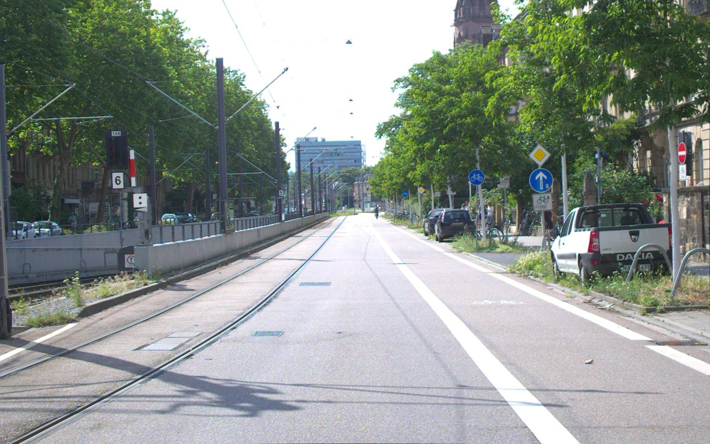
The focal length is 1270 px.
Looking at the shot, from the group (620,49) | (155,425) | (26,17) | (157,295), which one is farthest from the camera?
(26,17)

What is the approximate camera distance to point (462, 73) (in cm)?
4868

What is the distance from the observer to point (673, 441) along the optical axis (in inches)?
329

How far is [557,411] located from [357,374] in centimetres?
270

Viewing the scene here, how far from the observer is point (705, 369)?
12.0 metres

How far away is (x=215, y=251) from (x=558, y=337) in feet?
79.3

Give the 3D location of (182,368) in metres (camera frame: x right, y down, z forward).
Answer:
(-1.65, 1.46, 12.35)

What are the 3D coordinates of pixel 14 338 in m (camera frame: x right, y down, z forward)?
(-4.22, 1.49, 15.80)

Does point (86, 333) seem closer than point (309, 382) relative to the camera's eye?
No

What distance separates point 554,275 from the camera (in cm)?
2750

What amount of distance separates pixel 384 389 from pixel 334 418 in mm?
1523

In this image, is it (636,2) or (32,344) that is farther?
(636,2)

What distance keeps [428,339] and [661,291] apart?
595cm

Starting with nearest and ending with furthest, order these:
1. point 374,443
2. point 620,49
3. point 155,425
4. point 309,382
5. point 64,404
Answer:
1. point 374,443
2. point 155,425
3. point 64,404
4. point 309,382
5. point 620,49

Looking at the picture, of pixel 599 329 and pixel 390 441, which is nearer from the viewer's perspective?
pixel 390 441

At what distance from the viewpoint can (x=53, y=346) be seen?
48.6 feet

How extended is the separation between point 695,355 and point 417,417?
16.5 feet

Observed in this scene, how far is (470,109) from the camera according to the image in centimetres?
4698

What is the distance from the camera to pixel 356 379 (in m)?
11.3

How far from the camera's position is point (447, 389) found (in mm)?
10658

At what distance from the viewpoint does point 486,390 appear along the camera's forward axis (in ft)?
34.6

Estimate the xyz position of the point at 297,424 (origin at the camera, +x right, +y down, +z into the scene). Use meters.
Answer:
(-0.39, 1.45, 8.99)

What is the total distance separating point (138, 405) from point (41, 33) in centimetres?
5288
